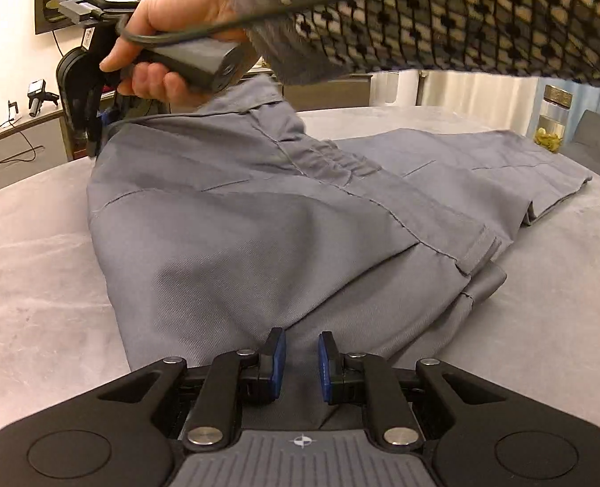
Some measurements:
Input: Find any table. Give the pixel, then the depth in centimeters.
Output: (31, 266), 20.8 centimetres
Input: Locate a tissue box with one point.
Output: I don't see the tissue box anywhere in the frame.
